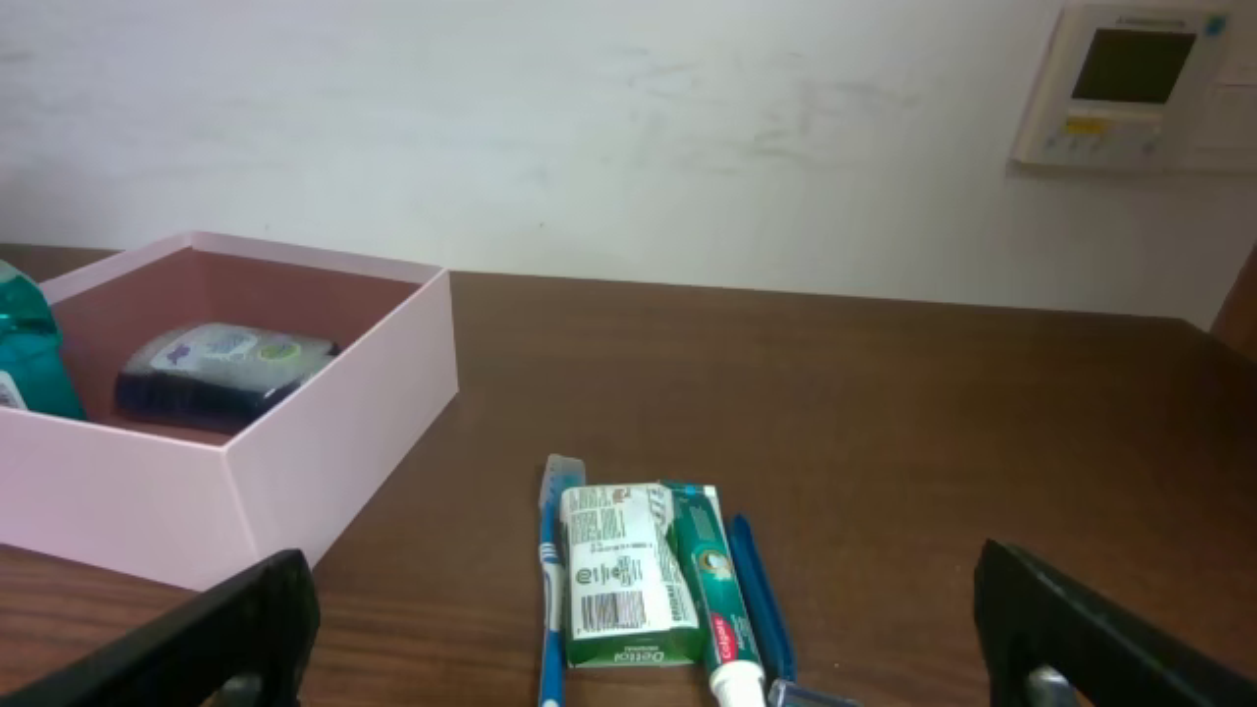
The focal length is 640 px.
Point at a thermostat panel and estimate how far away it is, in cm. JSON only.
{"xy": [1138, 79], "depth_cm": 52.5}
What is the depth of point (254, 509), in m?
0.258
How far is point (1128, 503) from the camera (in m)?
0.379
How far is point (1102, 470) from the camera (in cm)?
40.7
